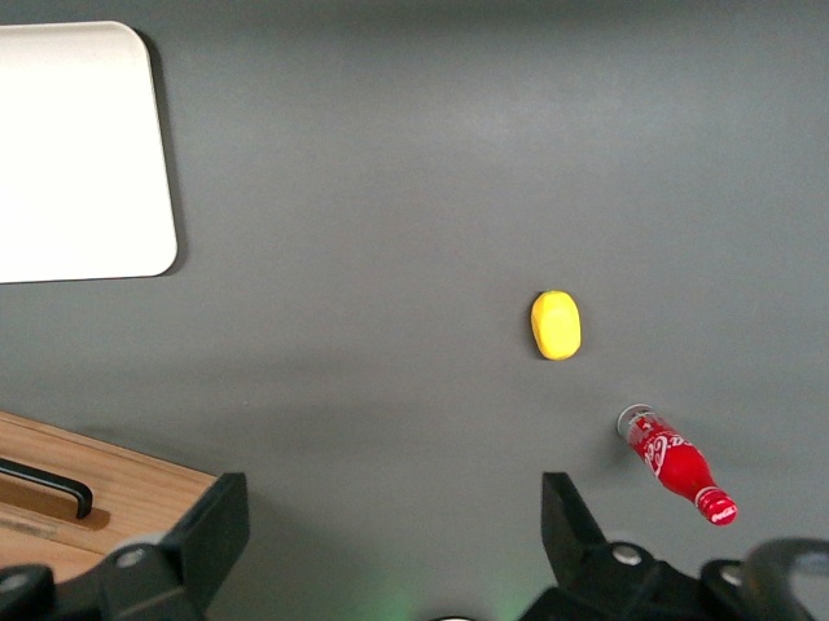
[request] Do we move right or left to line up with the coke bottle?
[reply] right
